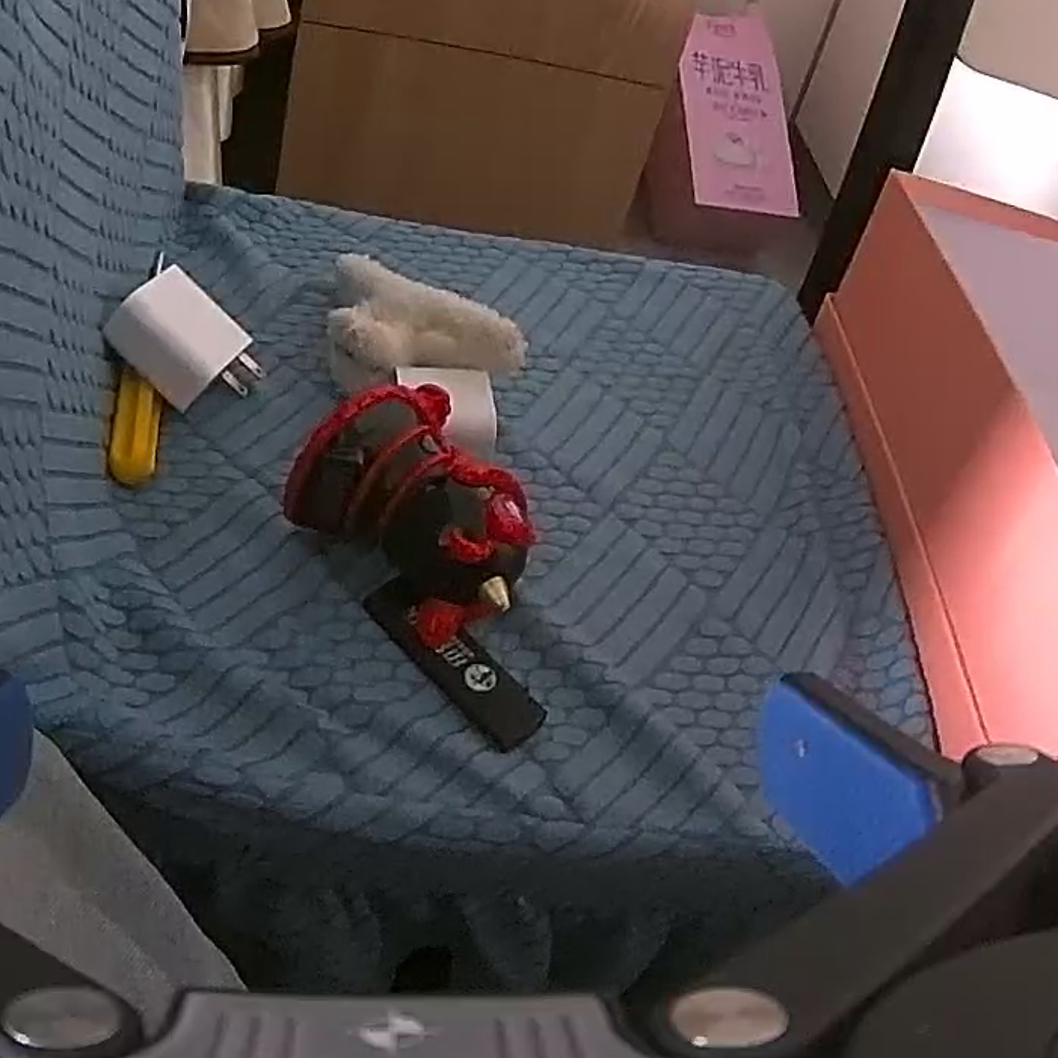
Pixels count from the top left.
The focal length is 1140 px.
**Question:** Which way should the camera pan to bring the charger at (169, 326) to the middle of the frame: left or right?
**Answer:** left

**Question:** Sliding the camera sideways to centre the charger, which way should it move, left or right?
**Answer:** left

